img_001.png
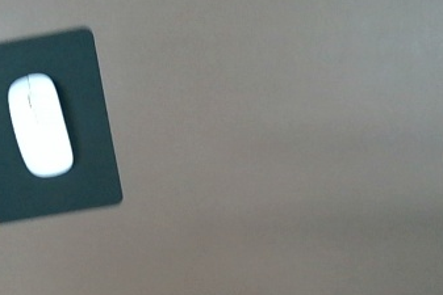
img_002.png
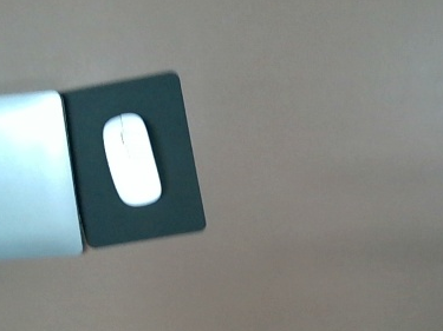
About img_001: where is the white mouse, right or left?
Left
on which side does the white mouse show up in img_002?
Left
